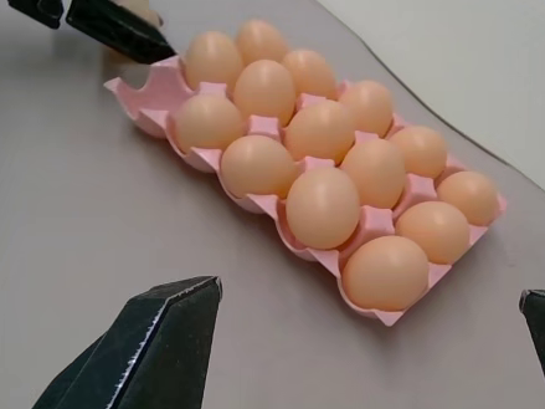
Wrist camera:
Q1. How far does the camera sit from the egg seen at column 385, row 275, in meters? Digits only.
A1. 0.244

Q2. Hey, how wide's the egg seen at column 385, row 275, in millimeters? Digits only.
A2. 43

